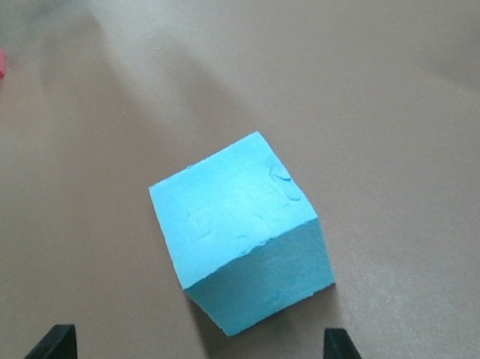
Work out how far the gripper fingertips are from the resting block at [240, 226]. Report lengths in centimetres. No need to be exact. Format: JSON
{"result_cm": 5}

